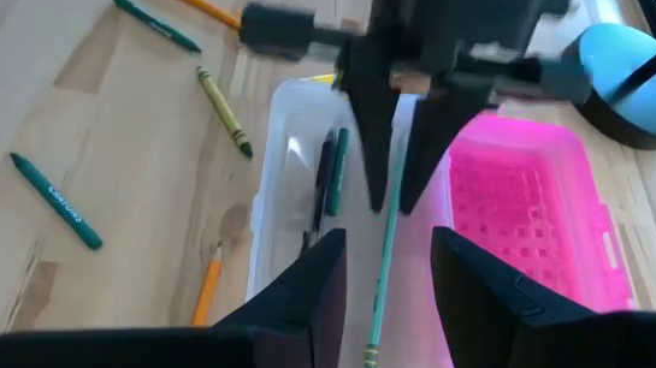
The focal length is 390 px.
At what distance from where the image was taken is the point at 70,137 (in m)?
0.278

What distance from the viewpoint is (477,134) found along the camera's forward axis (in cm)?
33.1

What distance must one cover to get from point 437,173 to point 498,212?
0.073m

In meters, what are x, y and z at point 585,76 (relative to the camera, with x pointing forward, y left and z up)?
(0.186, -0.130, 0.054)

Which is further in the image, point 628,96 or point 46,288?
point 628,96

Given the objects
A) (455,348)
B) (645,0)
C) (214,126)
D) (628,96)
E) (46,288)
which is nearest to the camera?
(455,348)

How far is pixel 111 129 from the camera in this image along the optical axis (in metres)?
0.286

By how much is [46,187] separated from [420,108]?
0.789ft

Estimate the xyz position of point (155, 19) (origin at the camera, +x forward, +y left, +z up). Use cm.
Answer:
(32.7, 14.2, 13.6)

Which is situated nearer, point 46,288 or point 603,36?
point 46,288

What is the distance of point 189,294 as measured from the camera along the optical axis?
250 mm

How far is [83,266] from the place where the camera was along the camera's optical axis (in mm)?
246

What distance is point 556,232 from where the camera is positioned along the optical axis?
0.313m

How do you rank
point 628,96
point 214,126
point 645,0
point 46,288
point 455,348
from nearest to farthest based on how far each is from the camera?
point 455,348 < point 46,288 < point 214,126 < point 628,96 < point 645,0

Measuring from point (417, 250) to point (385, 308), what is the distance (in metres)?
0.049

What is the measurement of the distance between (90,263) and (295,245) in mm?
126

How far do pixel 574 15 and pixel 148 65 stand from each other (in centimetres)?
47.4

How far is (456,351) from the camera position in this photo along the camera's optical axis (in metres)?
0.083

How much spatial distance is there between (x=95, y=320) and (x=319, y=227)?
0.146 meters

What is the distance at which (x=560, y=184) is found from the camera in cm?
33.0

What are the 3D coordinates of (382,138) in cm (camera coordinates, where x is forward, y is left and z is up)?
(20.2, -2.9, 2.4)

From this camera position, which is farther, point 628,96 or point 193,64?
point 628,96

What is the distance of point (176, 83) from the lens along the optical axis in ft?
1.019
